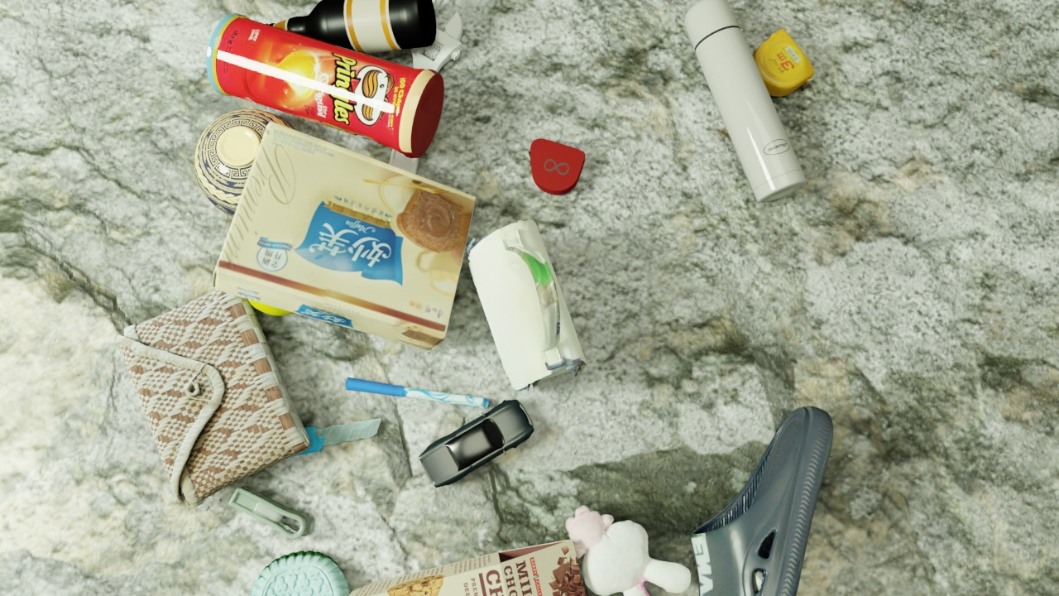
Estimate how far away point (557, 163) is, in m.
0.784
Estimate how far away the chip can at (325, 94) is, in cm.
74.8
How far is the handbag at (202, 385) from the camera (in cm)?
70.8
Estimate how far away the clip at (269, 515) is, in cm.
70.7
